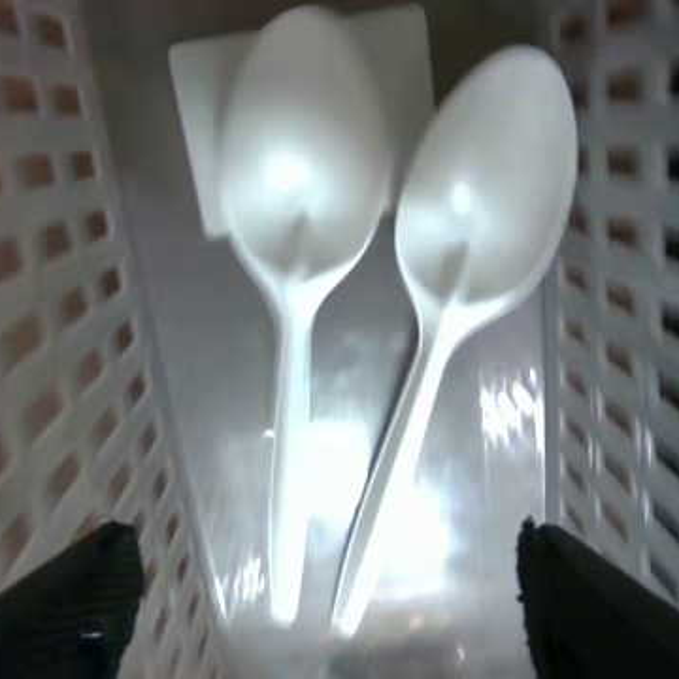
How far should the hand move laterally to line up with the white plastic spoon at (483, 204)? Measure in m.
right by 0.037
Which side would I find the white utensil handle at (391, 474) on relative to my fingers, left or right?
right
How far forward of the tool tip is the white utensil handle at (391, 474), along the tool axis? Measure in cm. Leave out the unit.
7.2
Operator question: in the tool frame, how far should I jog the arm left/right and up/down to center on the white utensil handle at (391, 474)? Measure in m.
right by 0.021, down by 0.042
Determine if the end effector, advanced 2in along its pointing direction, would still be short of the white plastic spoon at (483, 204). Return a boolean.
true
